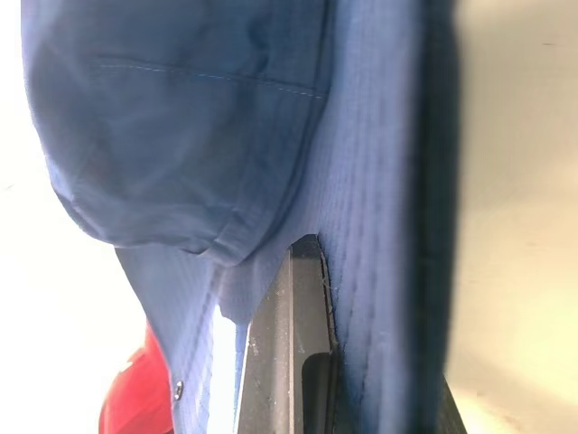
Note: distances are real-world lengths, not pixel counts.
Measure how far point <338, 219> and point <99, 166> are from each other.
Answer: approx. 0.091 metres
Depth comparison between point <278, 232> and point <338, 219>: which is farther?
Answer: point <278, 232>
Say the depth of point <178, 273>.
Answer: approx. 0.200 metres
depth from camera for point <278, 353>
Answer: approx. 0.062 metres
